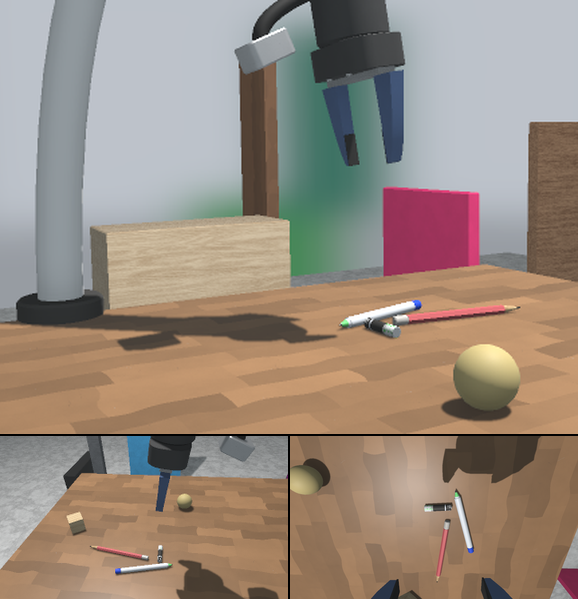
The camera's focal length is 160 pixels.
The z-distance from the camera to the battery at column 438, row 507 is two hundred fifty-five millimetres.
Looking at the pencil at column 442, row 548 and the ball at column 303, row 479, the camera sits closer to the ball.
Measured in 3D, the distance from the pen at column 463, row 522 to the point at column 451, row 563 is one hundred millimetres.
